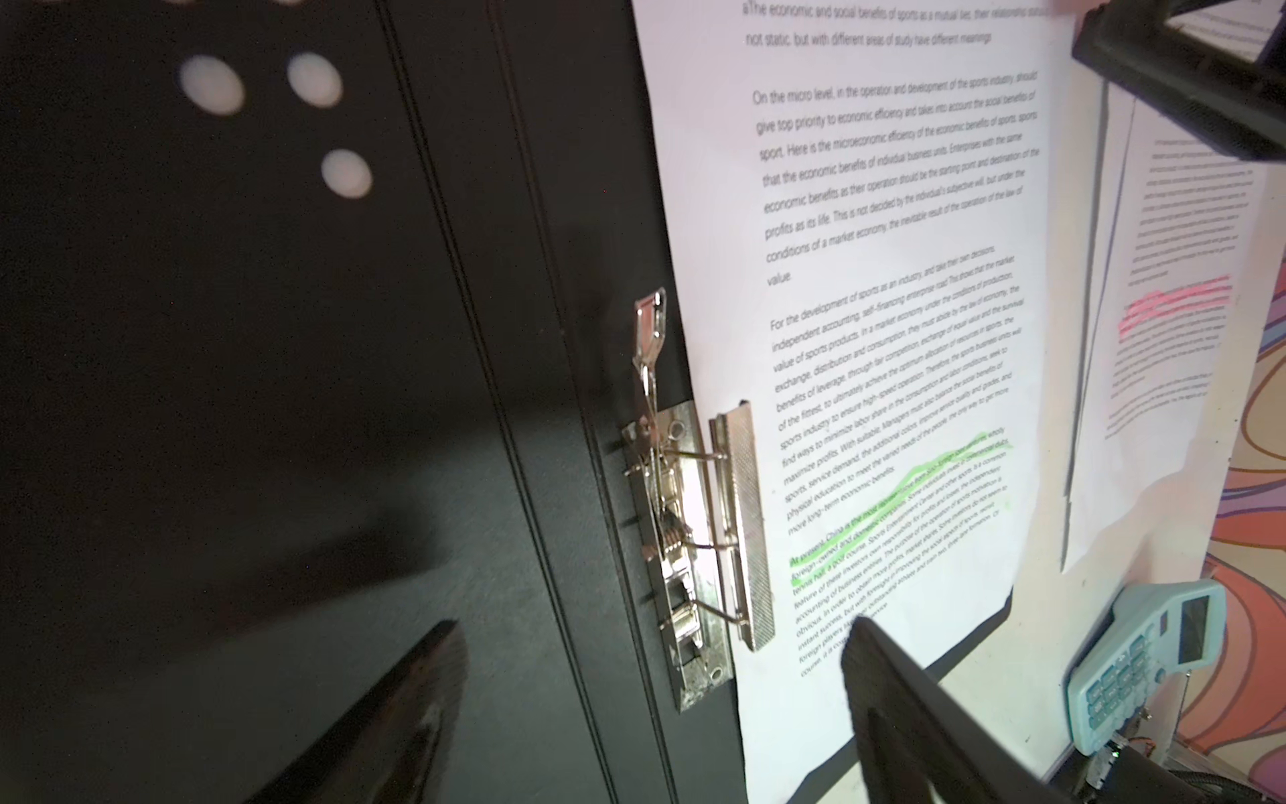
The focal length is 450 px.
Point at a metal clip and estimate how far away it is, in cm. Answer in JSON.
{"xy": [703, 526], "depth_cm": 14.1}
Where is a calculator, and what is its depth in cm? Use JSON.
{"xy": [1163, 638], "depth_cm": 37.3}
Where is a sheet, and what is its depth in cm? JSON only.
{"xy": [850, 126], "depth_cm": 13.9}
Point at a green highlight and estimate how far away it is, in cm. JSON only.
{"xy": [921, 473], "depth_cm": 19.6}
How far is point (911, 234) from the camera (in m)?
0.162
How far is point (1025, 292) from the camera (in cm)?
20.8
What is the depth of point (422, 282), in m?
0.094
